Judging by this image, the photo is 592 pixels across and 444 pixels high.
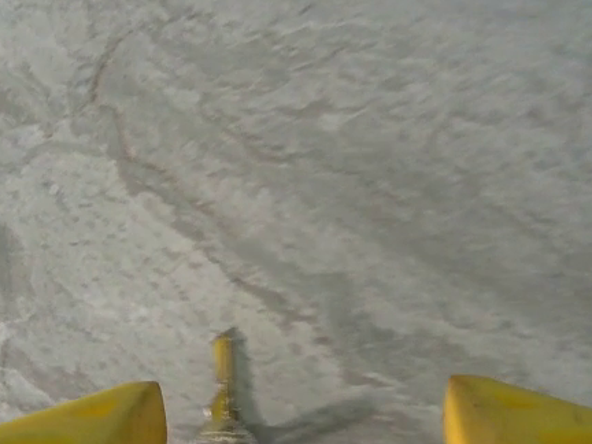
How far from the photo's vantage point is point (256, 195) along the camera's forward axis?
0.421 feet

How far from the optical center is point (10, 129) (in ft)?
0.45

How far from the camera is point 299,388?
13.0 cm

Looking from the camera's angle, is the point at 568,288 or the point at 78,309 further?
the point at 78,309

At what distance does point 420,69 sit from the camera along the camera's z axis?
12.0cm

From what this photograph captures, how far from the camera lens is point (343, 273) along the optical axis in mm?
126

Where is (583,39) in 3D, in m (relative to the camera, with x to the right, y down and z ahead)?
(0.062, -0.040, 0.113)

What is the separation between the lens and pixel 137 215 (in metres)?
0.13

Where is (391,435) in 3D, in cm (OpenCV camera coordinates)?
(2.2, 5.0, 12.7)

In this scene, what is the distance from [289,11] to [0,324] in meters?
0.11

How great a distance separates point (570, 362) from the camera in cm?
11.9

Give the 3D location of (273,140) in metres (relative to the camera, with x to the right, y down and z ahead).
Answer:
(-0.005, -0.019, 0.127)

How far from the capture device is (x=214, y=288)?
0.13 meters

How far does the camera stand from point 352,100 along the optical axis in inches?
4.84

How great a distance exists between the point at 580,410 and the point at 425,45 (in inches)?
3.15

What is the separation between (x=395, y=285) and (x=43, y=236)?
0.297 ft

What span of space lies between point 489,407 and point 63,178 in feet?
0.37

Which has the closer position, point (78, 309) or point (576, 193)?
point (576, 193)

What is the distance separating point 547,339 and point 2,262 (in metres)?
0.14

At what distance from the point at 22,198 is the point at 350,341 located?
0.09 m
